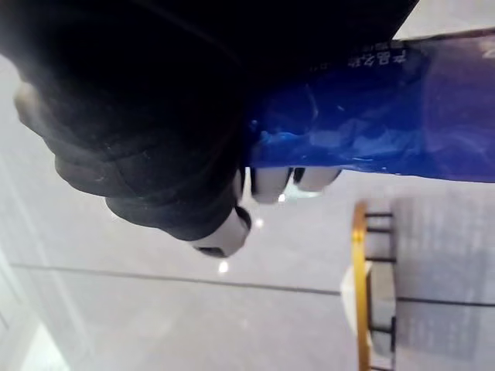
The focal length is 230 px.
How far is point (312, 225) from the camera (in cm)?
41.3
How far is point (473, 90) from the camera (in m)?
0.066
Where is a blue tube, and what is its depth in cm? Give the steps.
Location: (406, 108)
Opposite edges: (370, 45), (370, 171)
Size in the image = 171 - 45 = 126 px
Actual size ≈ 4.0 cm
Depth = focal length * actual size / size in the image = 230 * 4.0 / 126 = 7.3 cm
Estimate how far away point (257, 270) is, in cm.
48.3
